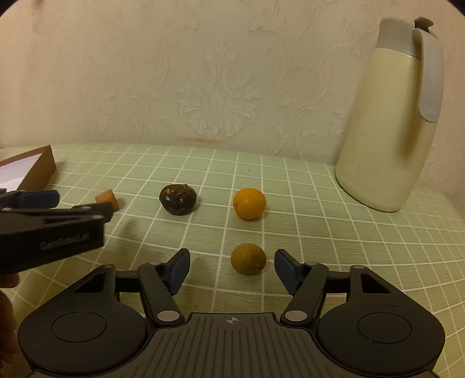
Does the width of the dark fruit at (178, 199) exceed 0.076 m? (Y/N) N
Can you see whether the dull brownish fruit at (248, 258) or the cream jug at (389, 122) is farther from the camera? the cream jug
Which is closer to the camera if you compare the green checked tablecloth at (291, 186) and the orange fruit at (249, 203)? the orange fruit
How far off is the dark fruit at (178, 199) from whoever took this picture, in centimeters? 21.9 cm
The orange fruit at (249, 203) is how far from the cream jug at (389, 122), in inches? 7.7 in
